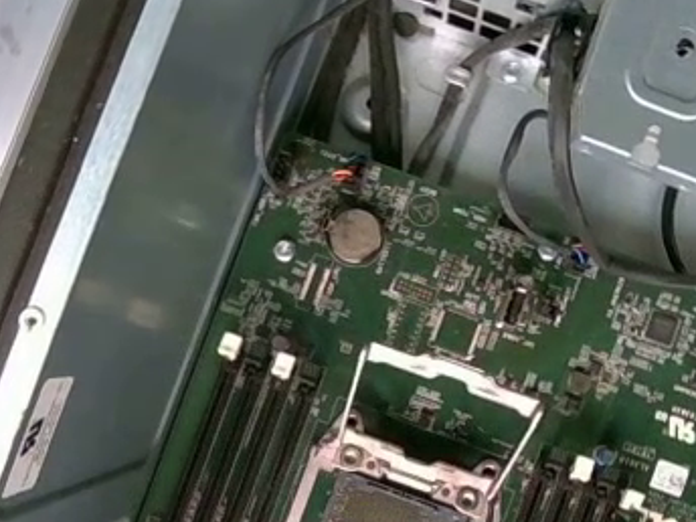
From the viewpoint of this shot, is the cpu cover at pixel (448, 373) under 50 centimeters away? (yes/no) Yes.
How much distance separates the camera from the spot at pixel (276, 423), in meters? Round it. 0.30
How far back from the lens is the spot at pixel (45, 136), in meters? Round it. 0.17
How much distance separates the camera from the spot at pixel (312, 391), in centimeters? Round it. 30
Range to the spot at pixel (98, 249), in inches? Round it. 8
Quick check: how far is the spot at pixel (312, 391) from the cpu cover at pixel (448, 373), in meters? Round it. 0.05
